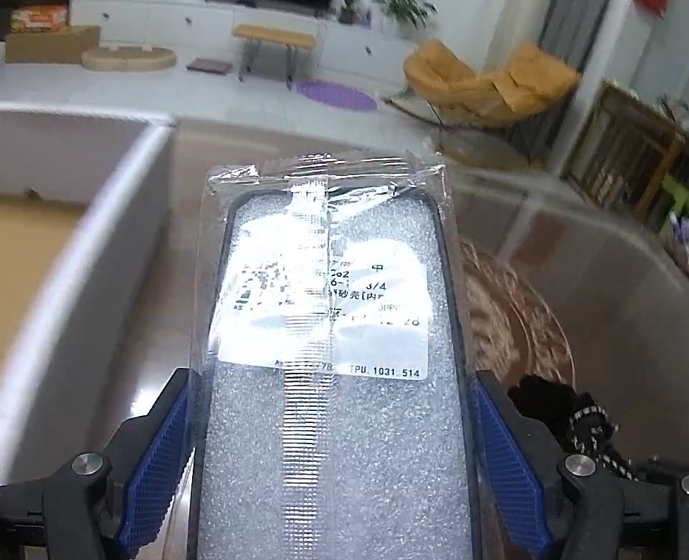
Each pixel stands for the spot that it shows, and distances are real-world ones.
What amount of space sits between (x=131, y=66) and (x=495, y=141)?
215.9cm

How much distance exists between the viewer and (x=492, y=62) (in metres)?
2.397

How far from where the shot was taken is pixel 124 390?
0.824 feet

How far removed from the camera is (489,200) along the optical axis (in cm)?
62.2

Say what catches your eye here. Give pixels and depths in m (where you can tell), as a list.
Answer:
- open cardboard box (87, 227): 0.225 m
- clear plastic bag (334, 410)

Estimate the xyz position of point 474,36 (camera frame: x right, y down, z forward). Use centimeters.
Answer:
(87.5, -160.4, 247.2)

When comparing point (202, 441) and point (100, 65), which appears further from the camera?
point (100, 65)

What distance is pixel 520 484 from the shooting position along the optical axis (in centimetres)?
7.6

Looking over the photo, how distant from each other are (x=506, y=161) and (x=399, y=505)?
2.396 metres

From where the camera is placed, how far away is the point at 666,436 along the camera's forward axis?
0.333 m

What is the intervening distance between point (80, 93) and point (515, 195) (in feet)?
6.702

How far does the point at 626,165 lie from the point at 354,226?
2441mm

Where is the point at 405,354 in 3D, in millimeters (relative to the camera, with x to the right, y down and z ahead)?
(17, 21, 121)

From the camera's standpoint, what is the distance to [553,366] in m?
0.376

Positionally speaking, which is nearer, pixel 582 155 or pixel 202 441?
pixel 202 441

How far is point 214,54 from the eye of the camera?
2.342m

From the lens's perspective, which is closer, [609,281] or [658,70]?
[609,281]

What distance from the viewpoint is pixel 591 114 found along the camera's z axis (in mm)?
2054
